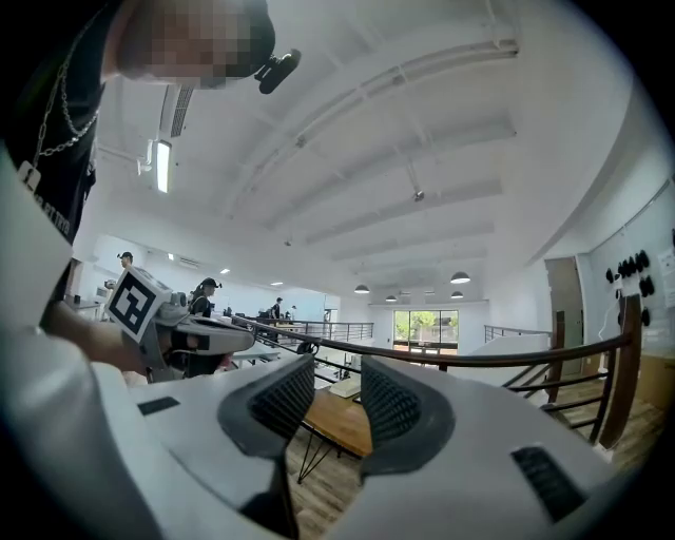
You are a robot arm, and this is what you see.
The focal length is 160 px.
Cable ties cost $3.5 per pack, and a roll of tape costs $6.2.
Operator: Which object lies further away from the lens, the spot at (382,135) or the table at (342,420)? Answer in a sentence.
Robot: Comparing how far the spot at (382,135) and the table at (342,420) are from the camera, the farther is the spot at (382,135).
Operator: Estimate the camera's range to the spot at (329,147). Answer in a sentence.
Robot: The spot at (329,147) appears at a camera distance of 201 centimetres.
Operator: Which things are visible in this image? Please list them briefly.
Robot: Gripper jaws, people, railings, a wooden-topped table, pendant lamps, windows, a black-and-white marker
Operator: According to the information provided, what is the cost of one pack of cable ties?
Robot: $3.5
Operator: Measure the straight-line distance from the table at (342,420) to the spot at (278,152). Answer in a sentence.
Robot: The distance from the table at (342,420) to the spot at (278,152) is 282 centimetres.
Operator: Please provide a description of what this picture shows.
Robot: A wide-angle view past two dark, textured gripper jaws shows a bright white room with railings, a wooden-topped table, and several people, including one close by wearing a cap and a chain.
